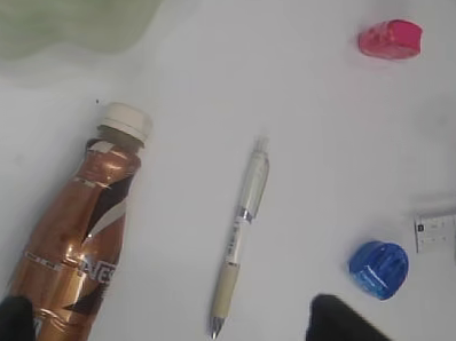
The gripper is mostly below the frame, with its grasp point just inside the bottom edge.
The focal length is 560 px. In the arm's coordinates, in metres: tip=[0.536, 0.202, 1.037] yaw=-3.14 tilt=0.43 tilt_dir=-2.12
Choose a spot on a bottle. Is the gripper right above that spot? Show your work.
Bottle: at (64, 270)
Spot straight below the gripper: (78, 240)
Offset right in the image ≈ -0.008 m
Offset up in the image ≈ -0.017 m
Image right, in the arm's axes = (cos(yaw), sin(yaw)) = (cos(-3.14), sin(-3.14)) = (-1.000, -0.002)
Image up, in the arm's axes = (-sin(yaw), cos(yaw)) = (0.002, -1.000)
Move = offset right · image right + offset up · image up = -0.008 · (-1.000, -0.002) + (-0.017) · (0.002, -1.000) = (0.008, 0.017) m
Target = tip + move = (0.536, 0.202) + (0.008, 0.017) = (0.544, 0.219) m
Distance to move = √(0.008² + 0.017²) = 0.019 m
Lined up (within 0.02 m)? 0.019 < 0.02, so yes
